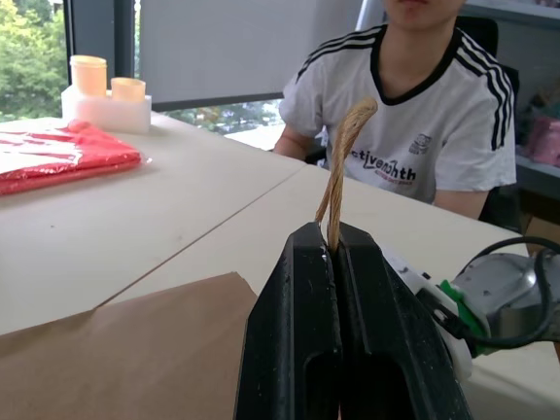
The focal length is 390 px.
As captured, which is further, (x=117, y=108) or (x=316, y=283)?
(x=117, y=108)

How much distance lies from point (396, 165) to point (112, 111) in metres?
0.553

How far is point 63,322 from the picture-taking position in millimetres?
279

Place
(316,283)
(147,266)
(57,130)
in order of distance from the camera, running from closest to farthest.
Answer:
(316,283), (147,266), (57,130)

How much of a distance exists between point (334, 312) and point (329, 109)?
0.843 meters

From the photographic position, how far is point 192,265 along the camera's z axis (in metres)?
0.395

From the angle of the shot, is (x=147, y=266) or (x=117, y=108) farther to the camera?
(x=117, y=108)

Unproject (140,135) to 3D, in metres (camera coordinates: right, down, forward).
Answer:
(-0.263, -0.140, 0.722)

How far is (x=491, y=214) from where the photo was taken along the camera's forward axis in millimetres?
766

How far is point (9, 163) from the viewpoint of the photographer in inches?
18.09

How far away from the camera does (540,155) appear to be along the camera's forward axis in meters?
1.256

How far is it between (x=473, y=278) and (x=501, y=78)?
57.8 cm

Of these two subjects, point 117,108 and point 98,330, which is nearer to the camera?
point 98,330

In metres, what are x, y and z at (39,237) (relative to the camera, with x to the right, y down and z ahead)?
(-0.250, 0.029, 0.396)

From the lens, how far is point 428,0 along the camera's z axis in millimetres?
629

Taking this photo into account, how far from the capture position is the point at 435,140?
0.746 meters

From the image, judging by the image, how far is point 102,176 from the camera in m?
0.543

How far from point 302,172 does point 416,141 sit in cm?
23.6

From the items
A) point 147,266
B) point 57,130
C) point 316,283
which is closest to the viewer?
point 316,283

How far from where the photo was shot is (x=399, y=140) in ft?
2.560

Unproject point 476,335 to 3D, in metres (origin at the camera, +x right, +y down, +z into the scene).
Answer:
(0.130, 0.083, 0.248)

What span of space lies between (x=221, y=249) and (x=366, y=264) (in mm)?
371

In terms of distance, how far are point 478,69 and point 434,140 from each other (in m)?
0.148
